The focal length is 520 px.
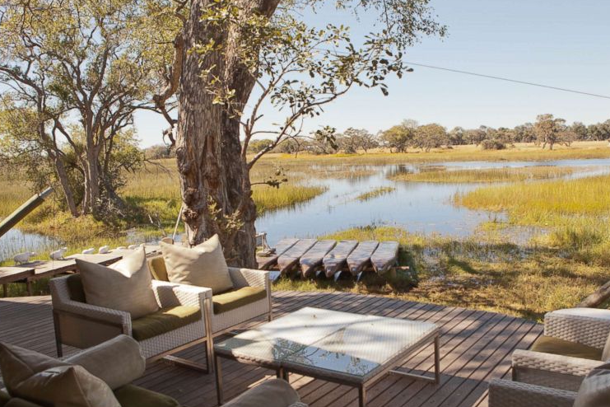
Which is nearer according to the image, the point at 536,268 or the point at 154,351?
the point at 154,351

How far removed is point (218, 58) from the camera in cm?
534

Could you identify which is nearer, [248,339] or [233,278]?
[248,339]

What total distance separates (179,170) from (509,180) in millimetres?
15822

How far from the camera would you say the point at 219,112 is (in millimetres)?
5461

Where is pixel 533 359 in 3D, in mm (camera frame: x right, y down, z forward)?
(1065, 726, 2343)

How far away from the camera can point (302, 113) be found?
509cm

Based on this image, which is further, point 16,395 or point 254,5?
point 254,5

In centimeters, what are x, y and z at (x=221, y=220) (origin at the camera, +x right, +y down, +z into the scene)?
(-86, 18, 553)

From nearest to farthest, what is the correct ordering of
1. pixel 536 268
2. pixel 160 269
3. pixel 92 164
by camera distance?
pixel 160 269
pixel 536 268
pixel 92 164

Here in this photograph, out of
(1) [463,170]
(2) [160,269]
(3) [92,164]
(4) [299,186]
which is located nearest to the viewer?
(2) [160,269]

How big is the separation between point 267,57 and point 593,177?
45.5 feet

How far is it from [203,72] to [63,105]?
11351 mm

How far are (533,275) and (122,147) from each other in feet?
47.3

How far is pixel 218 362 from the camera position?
2.97 metres

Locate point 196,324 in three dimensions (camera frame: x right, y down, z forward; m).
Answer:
(-0.72, 0.81, 3.54)

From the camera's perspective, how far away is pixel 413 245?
929 centimetres

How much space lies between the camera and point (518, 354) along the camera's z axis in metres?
2.39

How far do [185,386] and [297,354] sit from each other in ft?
3.17

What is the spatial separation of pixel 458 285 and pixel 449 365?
3.67 meters

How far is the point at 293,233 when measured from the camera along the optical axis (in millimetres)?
12447

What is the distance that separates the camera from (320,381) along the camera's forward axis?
326cm

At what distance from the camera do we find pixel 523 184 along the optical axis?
16.0 metres
